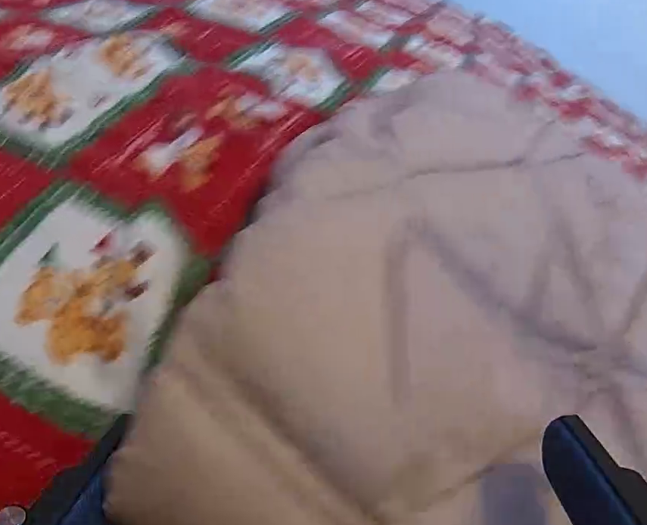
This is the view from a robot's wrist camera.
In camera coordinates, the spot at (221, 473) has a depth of 0.084 m.
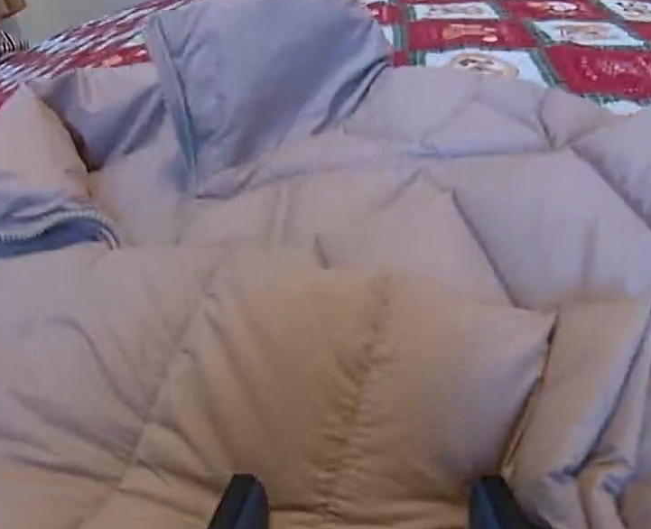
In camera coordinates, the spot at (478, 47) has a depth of 0.373 m.
